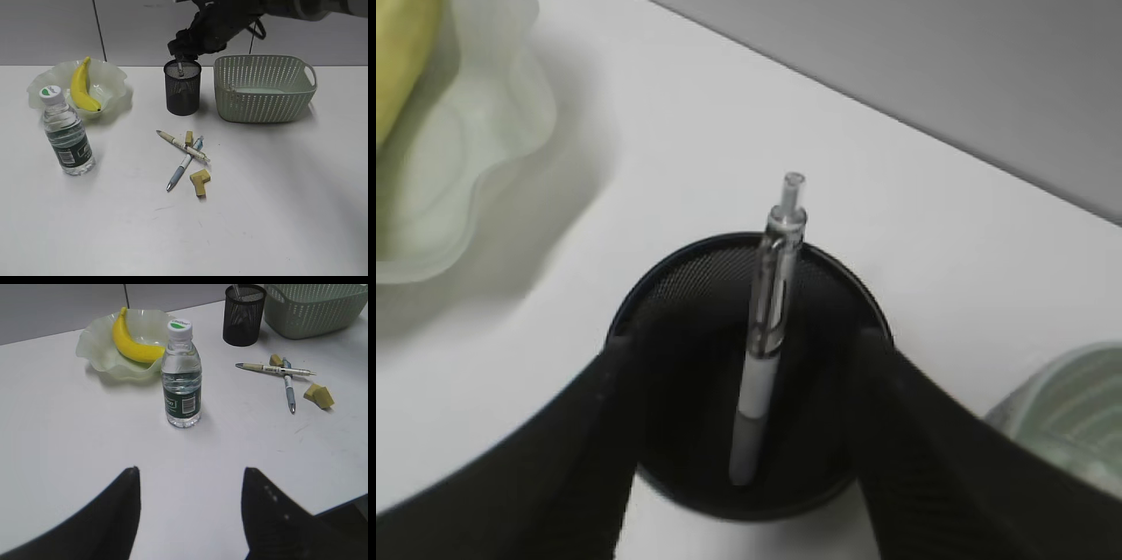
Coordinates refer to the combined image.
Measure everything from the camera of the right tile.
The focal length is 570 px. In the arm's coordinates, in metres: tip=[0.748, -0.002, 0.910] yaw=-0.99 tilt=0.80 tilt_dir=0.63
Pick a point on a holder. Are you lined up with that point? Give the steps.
Holder: pixel (638, 314)
Going straight down, the gripper lands at: (752, 406)
Offset right in the picture ≈ -0.034 m
Offset up in the picture ≈ 0.028 m
Picture right, in the arm's axes = (cos(yaw), sin(yaw)) = (cos(-0.99), sin(-0.99)) = (0.549, -0.836)
Picture up, in the arm's axes = (-sin(yaw), cos(yaw)) = (0.836, 0.549)
Move = offset right * picture right + offset up * picture up = -0.034 * (0.549, -0.836) + 0.028 * (0.836, 0.549) = (0.005, 0.044) m
Goal = tip + move = (0.748, -0.002) + (0.005, 0.044) = (0.753, 0.042) m
Length of the move = sqrt(0.005^2 + 0.044^2) = 0.044 m
Lined up (within 0.02 m)? 0.044 >= 0.02, so no
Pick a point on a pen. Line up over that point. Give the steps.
Pen: pixel (768, 339)
Going straight down, the gripper lands at: (752, 406)
Offset right in the picture ≈ 0.005 m
Offset up in the picture ≈ 0.016 m
Picture right, in the arm's axes = (cos(yaw), sin(yaw)) = (cos(-0.99), sin(-0.99)) = (0.549, -0.836)
Picture up, in the arm's axes = (-sin(yaw), cos(yaw)) = (0.836, 0.549)
Move = offset right * picture right + offset up * picture up = 0.005 * (0.549, -0.836) + 0.016 * (0.836, 0.549) = (0.016, 0.005) m
Goal = tip + move = (0.748, -0.002) + (0.016, 0.005) = (0.764, 0.003) m
Length of the move = sqrt(0.016^2 + 0.005^2) = 0.017 m
Lined up to begin with (within 0.02 m)? 0.017 < 0.02, so yes
